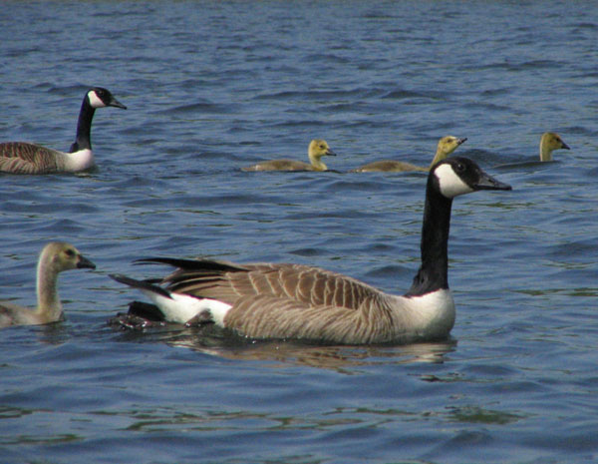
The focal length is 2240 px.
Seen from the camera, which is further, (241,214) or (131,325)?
(241,214)

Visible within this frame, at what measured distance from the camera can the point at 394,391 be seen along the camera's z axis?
14.1 metres

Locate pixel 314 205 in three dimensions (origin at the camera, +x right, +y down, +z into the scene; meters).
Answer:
(0.19, -0.33, 27.77)

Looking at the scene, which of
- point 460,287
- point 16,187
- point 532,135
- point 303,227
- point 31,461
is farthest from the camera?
point 532,135

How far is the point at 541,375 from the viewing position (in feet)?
49.0

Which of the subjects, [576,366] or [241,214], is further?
[241,214]

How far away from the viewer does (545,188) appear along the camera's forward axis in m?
29.7

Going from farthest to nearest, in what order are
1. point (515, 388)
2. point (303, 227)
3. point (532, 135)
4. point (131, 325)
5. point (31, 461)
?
point (532, 135)
point (303, 227)
point (131, 325)
point (515, 388)
point (31, 461)

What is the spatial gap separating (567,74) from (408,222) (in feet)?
88.4

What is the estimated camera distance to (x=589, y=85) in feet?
159

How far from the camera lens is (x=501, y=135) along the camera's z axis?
38.2m

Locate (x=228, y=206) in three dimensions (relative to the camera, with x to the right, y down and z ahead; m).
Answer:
(-0.85, -0.31, 27.25)

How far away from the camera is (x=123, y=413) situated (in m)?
13.1

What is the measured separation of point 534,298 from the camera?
19000 millimetres

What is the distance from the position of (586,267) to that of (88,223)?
21.1 ft

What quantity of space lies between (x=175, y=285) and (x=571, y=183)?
14.1 m

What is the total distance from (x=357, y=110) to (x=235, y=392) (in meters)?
30.6

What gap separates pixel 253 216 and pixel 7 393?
12.5 meters

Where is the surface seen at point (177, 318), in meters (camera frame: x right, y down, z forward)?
(-0.92, 0.66, 17.03)

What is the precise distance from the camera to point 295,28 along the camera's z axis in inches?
3014

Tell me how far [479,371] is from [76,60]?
4754 centimetres

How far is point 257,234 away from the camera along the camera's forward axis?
24.0 m

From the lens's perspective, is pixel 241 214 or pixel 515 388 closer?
pixel 515 388
